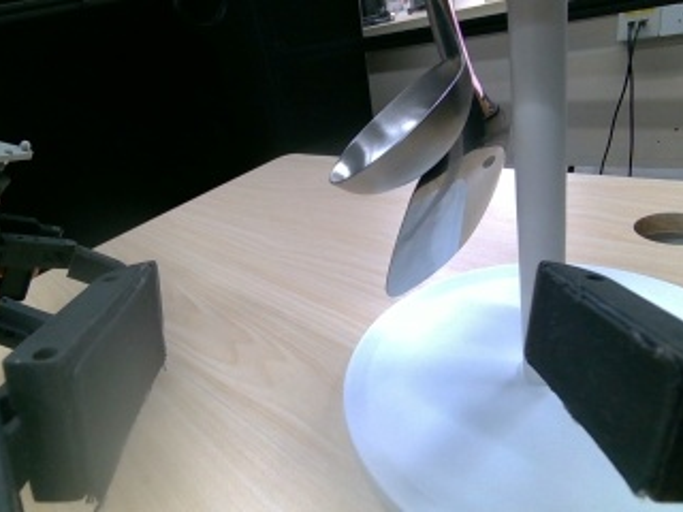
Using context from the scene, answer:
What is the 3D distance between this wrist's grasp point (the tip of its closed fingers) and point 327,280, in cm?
26.8

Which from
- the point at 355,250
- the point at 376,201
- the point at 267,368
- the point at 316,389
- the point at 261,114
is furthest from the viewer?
the point at 261,114

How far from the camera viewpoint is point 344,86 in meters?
1.38

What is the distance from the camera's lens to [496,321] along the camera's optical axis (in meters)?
0.28

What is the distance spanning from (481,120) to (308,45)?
1344 mm

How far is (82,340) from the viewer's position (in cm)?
6.6

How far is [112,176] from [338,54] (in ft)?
2.48

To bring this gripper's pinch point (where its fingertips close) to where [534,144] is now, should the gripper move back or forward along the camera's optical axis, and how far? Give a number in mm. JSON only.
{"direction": "forward", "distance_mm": 68}

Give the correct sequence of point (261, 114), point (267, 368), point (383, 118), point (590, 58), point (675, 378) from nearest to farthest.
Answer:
1. point (675, 378)
2. point (383, 118)
3. point (267, 368)
4. point (590, 58)
5. point (261, 114)

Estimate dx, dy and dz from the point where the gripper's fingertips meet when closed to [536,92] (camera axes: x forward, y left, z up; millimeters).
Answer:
(57, -69, 66)

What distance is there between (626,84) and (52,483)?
58.71 inches

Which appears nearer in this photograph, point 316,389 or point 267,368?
point 316,389

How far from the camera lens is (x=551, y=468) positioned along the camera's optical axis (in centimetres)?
19.5

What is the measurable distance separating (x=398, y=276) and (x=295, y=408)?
0.342ft

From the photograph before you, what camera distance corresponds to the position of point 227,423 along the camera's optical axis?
0.26 meters

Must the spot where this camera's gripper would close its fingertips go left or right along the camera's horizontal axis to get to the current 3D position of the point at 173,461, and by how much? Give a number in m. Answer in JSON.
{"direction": "left", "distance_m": 0.092}

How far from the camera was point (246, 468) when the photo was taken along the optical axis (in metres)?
0.23

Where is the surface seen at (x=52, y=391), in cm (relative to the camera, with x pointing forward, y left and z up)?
(5.9, 3.9, -1.8)

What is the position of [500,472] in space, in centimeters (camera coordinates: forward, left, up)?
(19.8, -6.6, -9.0)

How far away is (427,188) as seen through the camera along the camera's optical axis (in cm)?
19.4

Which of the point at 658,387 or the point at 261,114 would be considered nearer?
the point at 658,387

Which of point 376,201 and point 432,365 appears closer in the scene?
point 432,365

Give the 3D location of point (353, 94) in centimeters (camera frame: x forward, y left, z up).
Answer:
(137.4, -3.3, 47.6)

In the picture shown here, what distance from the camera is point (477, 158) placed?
7.72 inches

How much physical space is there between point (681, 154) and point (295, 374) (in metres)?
1.37

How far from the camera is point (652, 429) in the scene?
7.0 centimetres
